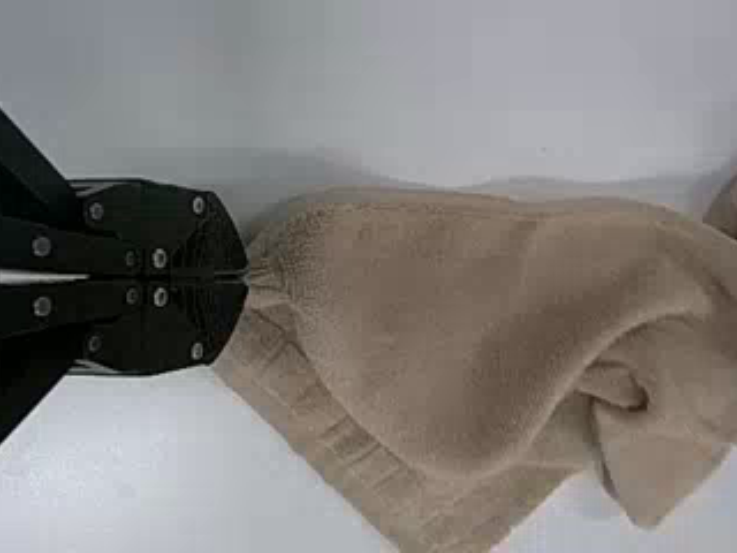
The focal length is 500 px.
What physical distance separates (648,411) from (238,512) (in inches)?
9.51

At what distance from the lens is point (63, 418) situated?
9.47 inches

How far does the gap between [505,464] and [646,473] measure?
137mm

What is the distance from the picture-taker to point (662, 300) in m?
0.259

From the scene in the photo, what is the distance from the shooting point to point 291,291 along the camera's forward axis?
233mm

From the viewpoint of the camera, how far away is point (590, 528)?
0.388 metres

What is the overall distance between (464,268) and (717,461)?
10.27 inches

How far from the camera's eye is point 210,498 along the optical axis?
10.99 inches

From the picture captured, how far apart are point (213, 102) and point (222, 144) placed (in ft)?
0.053

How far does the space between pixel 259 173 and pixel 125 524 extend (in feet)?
0.647

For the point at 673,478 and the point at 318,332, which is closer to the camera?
the point at 318,332

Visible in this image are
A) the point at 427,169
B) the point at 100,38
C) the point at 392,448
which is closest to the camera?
the point at 100,38

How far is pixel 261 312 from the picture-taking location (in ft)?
0.777

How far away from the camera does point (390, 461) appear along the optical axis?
0.289m

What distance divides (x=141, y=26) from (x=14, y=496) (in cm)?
22.0

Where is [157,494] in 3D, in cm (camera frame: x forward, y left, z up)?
(26.9, 10.8, -11.3)

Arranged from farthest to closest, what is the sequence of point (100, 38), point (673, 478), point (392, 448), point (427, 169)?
point (673, 478)
point (392, 448)
point (427, 169)
point (100, 38)

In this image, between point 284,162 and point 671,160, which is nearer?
point 284,162

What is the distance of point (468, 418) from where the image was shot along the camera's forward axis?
260 mm

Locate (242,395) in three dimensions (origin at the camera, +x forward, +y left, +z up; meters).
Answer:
(0.257, 0.062, -0.059)

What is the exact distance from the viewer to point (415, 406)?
0.260 meters

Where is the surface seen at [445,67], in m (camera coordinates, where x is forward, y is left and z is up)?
(0.219, -0.035, 0.093)

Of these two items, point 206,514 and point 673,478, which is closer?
point 206,514
